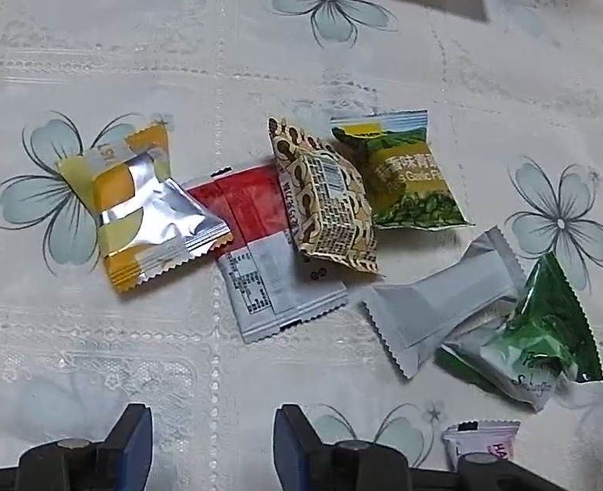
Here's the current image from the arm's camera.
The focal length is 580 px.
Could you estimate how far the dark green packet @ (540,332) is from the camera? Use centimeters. 24.3 cm, roughly.
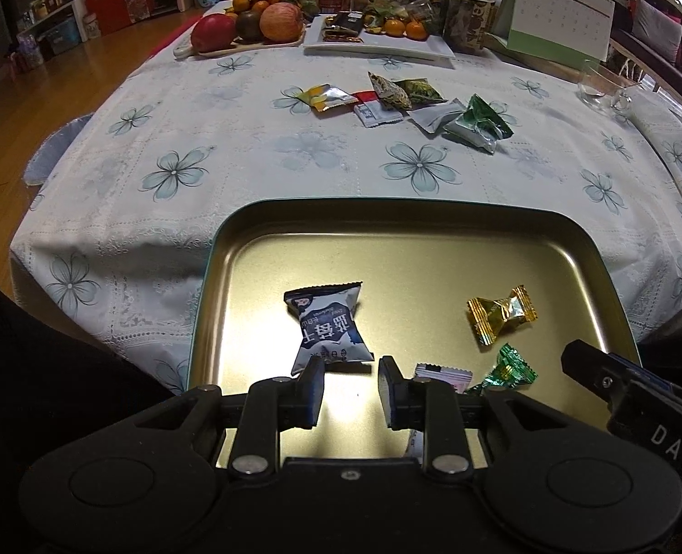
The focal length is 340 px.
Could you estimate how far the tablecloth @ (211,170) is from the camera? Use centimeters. 31.4 cm, roughly.
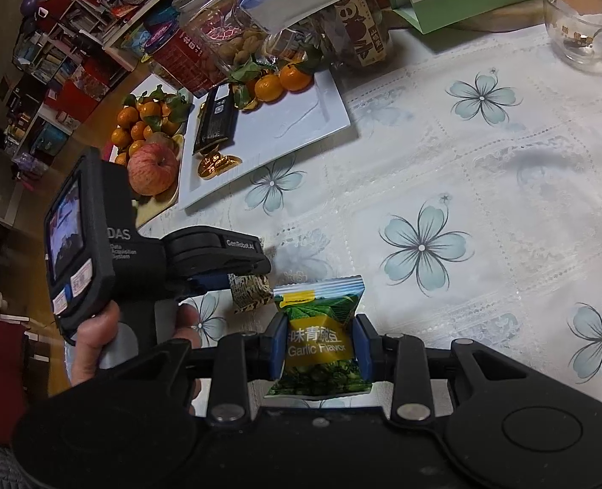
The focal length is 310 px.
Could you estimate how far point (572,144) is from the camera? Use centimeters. 20.4 cm, roughly.
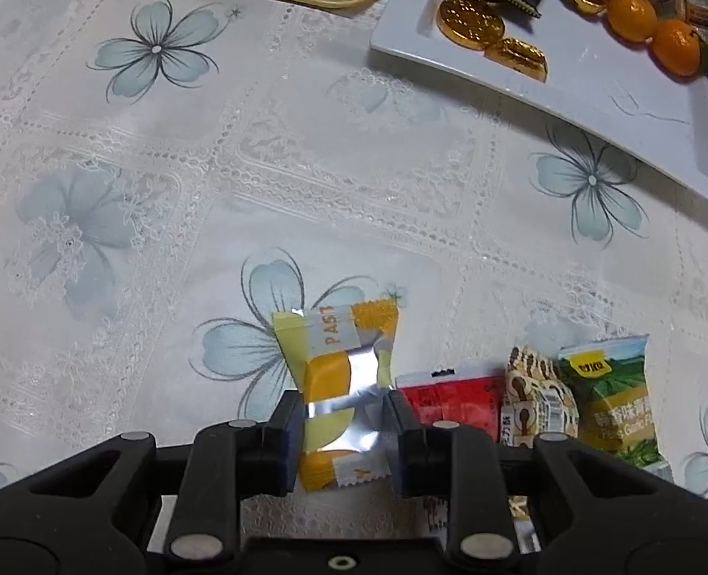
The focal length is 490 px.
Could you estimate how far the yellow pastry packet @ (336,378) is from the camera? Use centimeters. 18.5 cm, roughly.
